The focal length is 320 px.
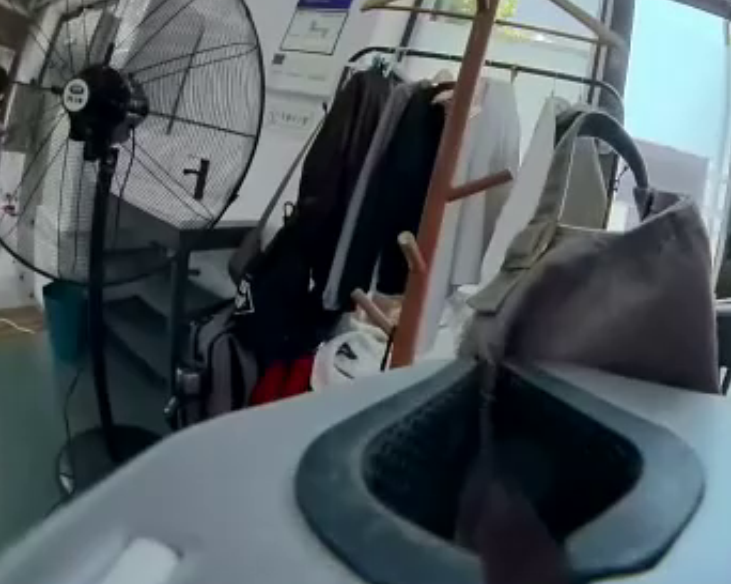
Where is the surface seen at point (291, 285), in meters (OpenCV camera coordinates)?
(-0.214, -0.016, 1.000)

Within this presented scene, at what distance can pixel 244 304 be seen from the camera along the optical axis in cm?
108.4

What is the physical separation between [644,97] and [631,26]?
36.0 centimetres

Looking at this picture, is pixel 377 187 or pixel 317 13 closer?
pixel 377 187

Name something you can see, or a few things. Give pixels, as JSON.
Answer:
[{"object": "big floor fan", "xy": [101, 120]}]

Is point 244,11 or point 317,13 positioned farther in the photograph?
point 317,13

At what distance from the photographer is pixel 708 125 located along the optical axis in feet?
2.369

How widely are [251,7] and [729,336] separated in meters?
1.888

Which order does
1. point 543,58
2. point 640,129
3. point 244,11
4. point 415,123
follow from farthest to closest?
point 543,58 → point 640,129 → point 415,123 → point 244,11

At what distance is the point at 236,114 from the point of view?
2.063 ft

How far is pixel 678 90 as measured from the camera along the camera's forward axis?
0.745 meters

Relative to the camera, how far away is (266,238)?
1228 millimetres

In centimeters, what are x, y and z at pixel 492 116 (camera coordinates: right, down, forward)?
(31.2, -45.5, 71.0)

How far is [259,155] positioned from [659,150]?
1.704 meters

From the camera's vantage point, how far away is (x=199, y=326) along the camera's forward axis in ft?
3.853

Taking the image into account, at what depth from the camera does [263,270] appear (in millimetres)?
1070

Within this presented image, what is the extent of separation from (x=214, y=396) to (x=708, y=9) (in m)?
2.641

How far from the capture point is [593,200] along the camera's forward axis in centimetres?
57.2
